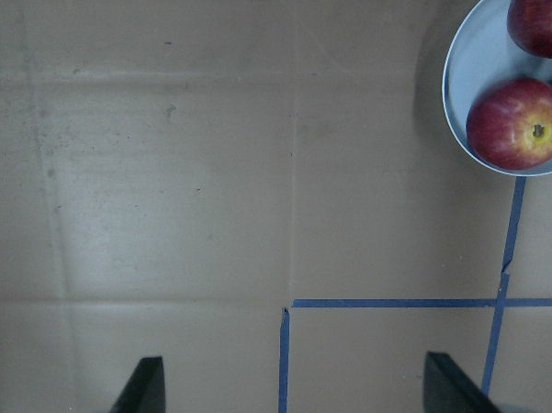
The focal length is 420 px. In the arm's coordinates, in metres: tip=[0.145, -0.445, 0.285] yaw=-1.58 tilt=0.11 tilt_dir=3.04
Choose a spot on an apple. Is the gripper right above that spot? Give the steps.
Apple: at (510, 115)
Where the gripper would land: (275, 211)
Offset right in the image ~ 0.191 m
Offset up in the image ~ 0.094 m
Image right, in the arm's axes = (cos(yaw), sin(yaw)) = (cos(-1.58), sin(-1.58)) = (-0.009, -1.000)
Image up, in the arm's axes = (-sin(yaw), cos(yaw)) = (1.000, -0.009)
Move = offset right * image right + offset up * image up = 0.191 * (-0.009, -1.000) + 0.094 * (1.000, -0.009) = (0.092, -0.192) m
Goal = tip + move = (0.145, -0.445) + (0.092, -0.192) = (0.237, -0.637) m
Length of the move = sqrt(0.092**2 + (-0.192)**2) = 0.213 m
Lined up (within 0.02 m)? 0.213 >= 0.02, so no
